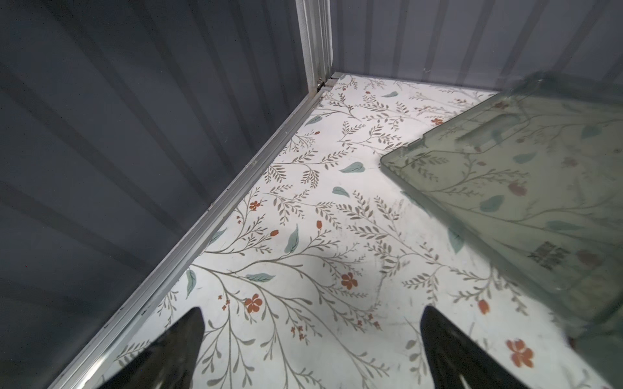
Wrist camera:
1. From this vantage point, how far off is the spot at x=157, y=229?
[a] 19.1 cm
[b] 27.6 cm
b
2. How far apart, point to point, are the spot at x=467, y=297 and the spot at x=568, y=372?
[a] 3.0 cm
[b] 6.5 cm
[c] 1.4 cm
b
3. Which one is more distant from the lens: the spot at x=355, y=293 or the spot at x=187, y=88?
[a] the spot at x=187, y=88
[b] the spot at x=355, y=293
a
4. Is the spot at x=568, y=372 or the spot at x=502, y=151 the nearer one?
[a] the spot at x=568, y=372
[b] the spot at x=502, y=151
a
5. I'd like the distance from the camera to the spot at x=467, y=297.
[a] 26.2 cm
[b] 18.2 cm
b
